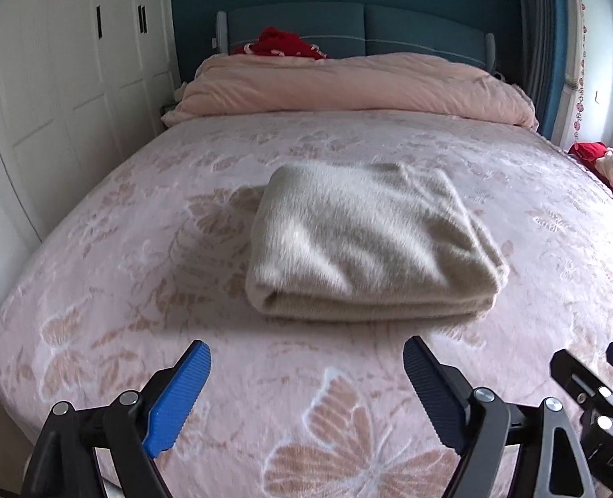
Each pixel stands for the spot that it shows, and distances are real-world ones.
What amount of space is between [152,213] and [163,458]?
364 mm

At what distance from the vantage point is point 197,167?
52.1 cm

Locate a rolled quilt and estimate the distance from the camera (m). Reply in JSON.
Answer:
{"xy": [351, 87], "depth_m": 0.856}

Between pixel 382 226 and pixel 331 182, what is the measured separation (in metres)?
0.078

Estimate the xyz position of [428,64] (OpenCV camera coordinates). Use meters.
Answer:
(0.625, -0.967, 1.073)

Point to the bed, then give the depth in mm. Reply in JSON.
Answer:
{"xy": [129, 251], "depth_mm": 318}

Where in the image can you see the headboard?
[395,25]

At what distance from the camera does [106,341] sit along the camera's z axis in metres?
0.210

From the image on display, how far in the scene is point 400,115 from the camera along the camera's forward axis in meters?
0.856

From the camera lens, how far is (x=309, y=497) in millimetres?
123

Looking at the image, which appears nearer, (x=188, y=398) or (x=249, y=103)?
(x=188, y=398)

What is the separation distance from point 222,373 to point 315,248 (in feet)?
0.424

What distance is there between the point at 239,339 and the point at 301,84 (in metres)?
0.910

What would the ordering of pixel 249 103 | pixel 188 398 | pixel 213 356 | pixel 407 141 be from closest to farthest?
pixel 188 398 < pixel 213 356 < pixel 407 141 < pixel 249 103

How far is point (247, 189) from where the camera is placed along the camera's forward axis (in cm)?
42.6

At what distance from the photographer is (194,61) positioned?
1615 mm

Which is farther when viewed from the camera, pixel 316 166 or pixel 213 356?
pixel 316 166

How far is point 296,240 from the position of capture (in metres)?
0.228

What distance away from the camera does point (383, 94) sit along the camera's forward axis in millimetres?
880

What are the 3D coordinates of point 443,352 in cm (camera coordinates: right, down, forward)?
(11.8, 8.7, 20.1)

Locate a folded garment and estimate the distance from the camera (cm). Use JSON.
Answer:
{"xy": [373, 243], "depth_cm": 22.9}
